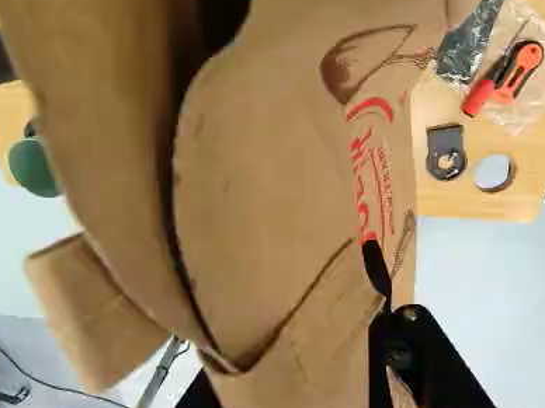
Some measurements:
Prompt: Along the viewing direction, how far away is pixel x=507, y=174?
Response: 541 millimeters

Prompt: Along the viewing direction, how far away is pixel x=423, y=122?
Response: 543 millimeters

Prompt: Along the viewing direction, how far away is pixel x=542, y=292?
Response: 1369 millimeters

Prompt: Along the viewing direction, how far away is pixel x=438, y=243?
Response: 1353 millimeters

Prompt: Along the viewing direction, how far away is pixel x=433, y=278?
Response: 1433 millimeters

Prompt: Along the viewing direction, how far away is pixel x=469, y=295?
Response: 1440 millimeters

